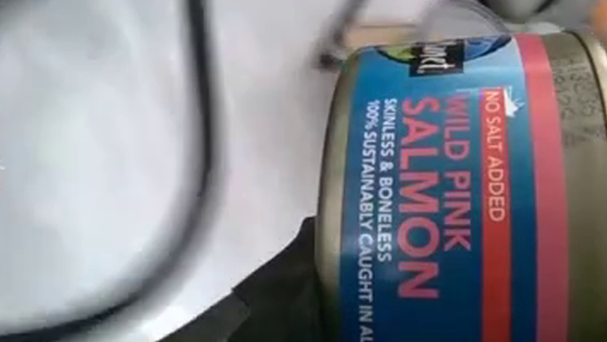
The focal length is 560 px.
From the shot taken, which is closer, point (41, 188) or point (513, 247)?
point (513, 247)

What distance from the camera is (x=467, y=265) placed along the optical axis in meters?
0.077

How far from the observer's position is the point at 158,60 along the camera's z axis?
1.244ft

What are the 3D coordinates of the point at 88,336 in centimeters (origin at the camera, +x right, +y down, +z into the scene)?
(-10.6, 8.3, 30.1)

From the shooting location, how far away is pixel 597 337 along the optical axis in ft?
0.240

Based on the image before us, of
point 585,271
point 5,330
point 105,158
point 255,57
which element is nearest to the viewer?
point 585,271

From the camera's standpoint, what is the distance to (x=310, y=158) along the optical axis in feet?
1.270

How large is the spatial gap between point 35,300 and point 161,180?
8.9 centimetres

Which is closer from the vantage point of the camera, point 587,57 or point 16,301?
point 587,57

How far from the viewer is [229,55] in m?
0.399

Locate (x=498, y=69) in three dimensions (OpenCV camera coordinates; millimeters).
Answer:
(33, -17, 89)

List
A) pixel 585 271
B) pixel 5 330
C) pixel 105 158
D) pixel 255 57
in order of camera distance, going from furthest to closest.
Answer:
pixel 255 57, pixel 105 158, pixel 5 330, pixel 585 271

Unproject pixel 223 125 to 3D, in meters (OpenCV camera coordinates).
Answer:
(-0.051, -0.030, 0.374)

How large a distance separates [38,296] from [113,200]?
61mm

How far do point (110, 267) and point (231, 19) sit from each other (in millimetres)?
194

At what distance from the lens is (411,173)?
0.083 meters

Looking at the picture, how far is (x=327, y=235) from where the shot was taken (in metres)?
0.085

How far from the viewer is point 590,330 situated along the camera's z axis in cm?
7.3

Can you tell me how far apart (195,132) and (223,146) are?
0.019m

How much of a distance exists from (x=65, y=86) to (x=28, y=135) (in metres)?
0.038

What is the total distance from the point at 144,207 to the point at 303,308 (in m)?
0.274

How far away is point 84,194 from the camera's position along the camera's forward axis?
32.8 cm
